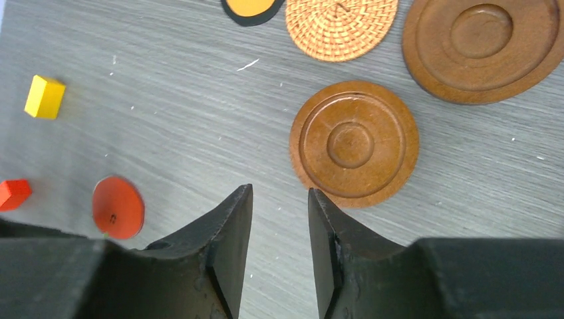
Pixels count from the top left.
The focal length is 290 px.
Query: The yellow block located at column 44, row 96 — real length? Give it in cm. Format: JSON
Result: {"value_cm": 5.4}
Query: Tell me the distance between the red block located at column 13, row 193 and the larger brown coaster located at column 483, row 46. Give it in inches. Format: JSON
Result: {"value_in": 22.6}
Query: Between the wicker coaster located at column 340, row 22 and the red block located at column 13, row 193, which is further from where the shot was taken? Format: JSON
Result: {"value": "red block"}
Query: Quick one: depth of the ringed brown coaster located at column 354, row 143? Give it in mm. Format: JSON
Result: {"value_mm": 251}
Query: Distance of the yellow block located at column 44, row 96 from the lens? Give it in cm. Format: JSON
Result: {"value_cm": 36.9}
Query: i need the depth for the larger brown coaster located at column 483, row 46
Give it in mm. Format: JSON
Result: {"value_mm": 215}
